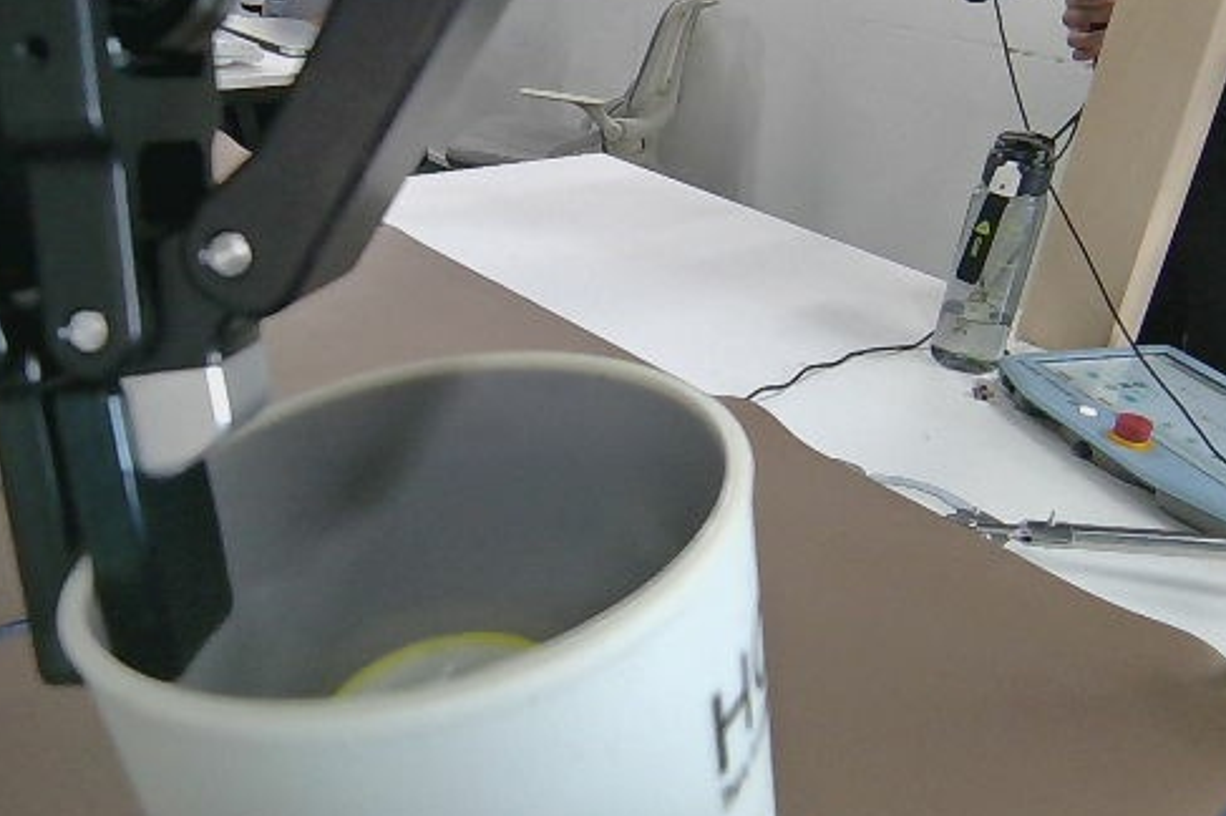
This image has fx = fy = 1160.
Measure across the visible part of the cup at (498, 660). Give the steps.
Physical span ≈ 7.9 cm
Opposite edges: (92, 688), (758, 643)
Span in the image = sqrt((758 - 92)^2 + (688 - 643)^2) = 668 px
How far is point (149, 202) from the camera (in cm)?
14.2
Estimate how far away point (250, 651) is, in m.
0.20
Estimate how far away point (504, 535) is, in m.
0.21
